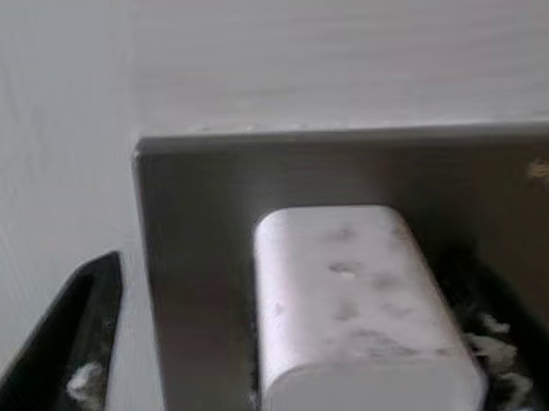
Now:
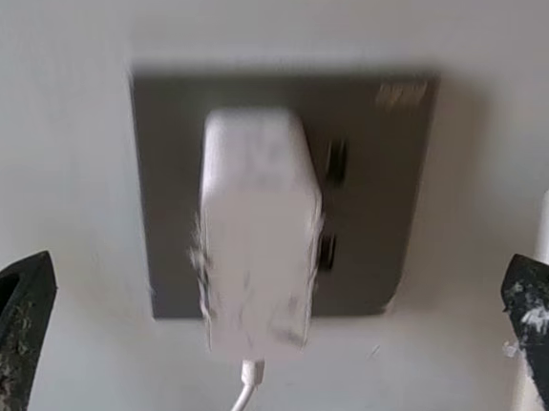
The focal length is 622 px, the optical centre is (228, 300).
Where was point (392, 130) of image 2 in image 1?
[548, 222]
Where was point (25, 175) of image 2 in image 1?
out of view
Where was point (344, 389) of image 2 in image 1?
out of view
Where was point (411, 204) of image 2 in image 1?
out of view
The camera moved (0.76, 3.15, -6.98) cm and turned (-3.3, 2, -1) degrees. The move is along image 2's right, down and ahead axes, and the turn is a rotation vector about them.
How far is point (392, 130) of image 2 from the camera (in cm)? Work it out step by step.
Same point in image 1: (548, 222)
Lens distortion: small
Corrected for the turn = (548, 222) rotated by (3.3, -2, 1) degrees = (525, 192)
Parallax in x = 525 - 392 = 133 px
Pixels from centre = 525 - 228 = 297 px
Depth = (focal length * move right - pixels from centre * move ahead) / parallax = (622 * 0.76 - 297 * (-6.98)) / 133 = (472.72 - (-2073.06)) / 133 = 2545.78 / 133 = 19.1 cm
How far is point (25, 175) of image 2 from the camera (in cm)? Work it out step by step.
Same point in image 1: out of view, so can't triangulate
Depth by eye: about 21.3 cm
